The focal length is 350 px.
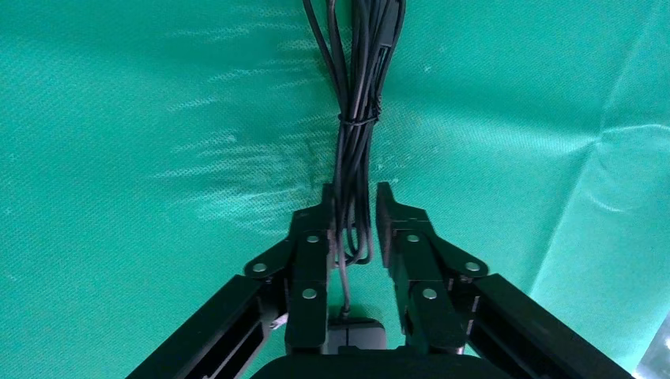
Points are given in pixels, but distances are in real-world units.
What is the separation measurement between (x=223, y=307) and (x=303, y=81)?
0.330 feet

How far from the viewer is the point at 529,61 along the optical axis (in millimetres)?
172

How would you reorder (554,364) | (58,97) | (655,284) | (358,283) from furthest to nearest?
(655,284) > (358,283) > (58,97) > (554,364)

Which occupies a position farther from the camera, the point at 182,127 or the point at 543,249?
the point at 543,249

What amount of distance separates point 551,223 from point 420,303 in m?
0.18

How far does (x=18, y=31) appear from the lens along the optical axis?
11.8cm

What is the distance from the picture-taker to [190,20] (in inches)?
5.11

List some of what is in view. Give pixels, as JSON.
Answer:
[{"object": "thin tied mouse cable", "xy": [355, 158]}]

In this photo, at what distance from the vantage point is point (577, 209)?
0.715ft

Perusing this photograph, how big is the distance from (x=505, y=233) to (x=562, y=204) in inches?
1.65

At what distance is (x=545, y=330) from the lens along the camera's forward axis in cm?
7.8

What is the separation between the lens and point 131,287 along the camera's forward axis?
162mm

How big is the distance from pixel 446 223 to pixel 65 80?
0.612 feet

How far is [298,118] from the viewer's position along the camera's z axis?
0.15m

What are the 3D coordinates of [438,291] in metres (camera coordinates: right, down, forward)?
(0.025, 0.025, 0.086)

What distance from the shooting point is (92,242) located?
0.492 ft

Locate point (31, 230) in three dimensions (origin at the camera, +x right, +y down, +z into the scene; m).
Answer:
(-0.127, 0.016, 0.142)

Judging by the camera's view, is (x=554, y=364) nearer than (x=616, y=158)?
Yes
